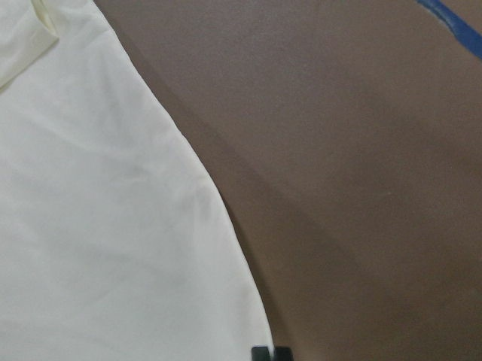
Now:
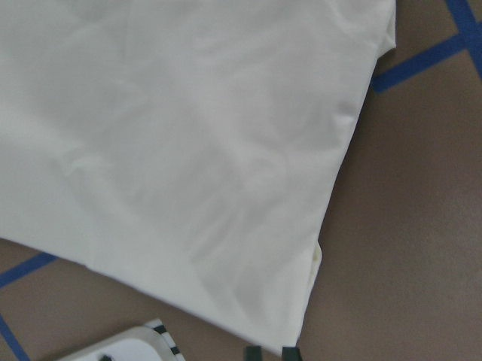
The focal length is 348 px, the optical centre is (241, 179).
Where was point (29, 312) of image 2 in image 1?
out of view
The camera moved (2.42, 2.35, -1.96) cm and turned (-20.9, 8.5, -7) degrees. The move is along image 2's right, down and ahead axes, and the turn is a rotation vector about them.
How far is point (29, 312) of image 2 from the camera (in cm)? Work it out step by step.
In image 1: out of view, so can't triangulate
Estimated depth ~ 30.2 cm
